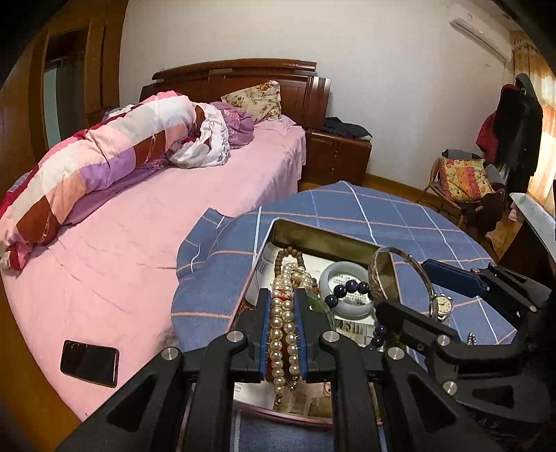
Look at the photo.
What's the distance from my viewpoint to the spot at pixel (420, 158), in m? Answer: 1.72
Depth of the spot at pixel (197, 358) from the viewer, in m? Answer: 0.07
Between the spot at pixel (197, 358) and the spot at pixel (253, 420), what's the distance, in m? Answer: 0.11
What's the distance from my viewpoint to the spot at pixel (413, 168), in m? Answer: 1.81
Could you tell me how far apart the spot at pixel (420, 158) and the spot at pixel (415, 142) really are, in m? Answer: 0.18
